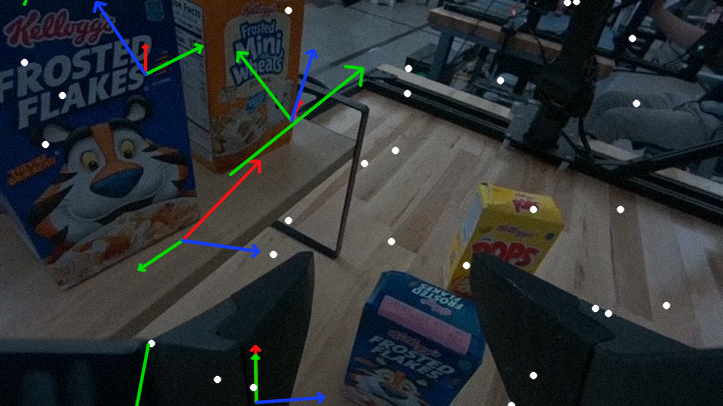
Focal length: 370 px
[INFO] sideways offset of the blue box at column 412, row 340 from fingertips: 1.8 cm right
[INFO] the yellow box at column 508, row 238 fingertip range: 25.3 cm
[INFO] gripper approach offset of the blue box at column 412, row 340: 7.9 cm
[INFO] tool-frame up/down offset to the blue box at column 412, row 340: 9.2 cm down
